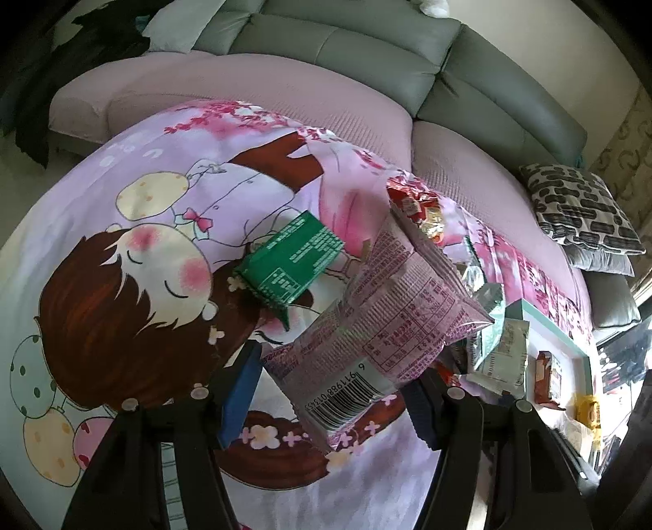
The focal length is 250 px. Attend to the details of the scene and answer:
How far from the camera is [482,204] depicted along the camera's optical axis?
380mm

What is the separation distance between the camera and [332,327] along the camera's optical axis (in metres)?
0.091

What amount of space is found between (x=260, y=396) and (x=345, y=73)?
0.895 m

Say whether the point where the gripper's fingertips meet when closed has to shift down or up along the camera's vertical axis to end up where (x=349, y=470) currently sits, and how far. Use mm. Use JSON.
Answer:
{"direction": "down", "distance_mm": 80}

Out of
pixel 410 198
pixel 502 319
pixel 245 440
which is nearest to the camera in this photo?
pixel 245 440

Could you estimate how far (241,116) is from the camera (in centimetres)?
26.5

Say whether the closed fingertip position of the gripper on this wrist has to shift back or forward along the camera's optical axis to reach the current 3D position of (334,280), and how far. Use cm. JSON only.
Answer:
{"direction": "forward", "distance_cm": 5.7}

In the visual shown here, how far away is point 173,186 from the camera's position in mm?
170

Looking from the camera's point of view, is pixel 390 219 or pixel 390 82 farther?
pixel 390 82

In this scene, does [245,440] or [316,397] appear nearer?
[316,397]

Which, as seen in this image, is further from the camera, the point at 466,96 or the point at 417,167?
the point at 466,96

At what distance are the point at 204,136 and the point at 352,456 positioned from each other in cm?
31.7

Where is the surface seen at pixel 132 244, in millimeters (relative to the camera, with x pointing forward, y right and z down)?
(138, -137, -26)

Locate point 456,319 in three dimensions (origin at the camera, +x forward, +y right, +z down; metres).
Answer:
(0.076, 0.045, 0.013)

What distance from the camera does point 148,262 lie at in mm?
139

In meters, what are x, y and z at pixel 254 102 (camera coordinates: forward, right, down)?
(0.336, -0.120, -0.304)

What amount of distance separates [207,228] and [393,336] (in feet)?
0.489

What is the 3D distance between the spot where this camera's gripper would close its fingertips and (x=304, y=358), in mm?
38

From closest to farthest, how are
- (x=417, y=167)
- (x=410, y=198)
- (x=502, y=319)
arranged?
(x=502, y=319), (x=410, y=198), (x=417, y=167)

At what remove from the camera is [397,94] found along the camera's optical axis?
644 millimetres

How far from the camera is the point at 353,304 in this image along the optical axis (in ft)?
0.291

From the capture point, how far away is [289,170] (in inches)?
8.76

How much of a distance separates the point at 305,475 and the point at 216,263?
0.145m

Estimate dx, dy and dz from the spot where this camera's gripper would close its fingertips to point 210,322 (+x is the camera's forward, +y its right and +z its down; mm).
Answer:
(10, -70, -9)

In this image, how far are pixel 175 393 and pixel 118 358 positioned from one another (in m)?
0.042

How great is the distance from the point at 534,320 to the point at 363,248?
24.7 cm

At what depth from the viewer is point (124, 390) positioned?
9.8cm
